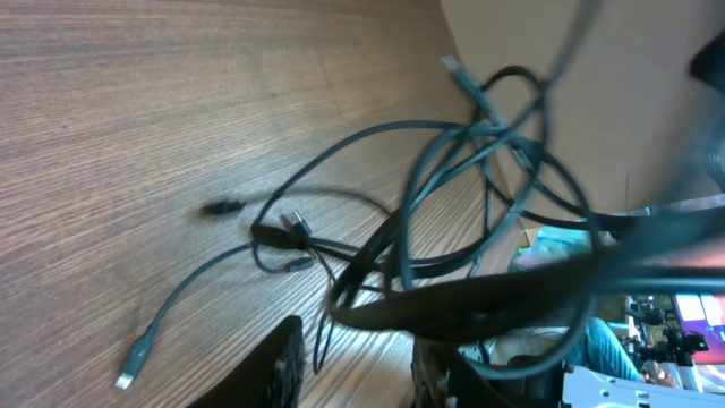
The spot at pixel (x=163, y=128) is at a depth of 12 inches.
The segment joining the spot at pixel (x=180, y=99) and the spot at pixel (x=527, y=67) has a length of 28 inches.
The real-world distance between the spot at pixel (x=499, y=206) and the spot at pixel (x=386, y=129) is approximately 15 inches.
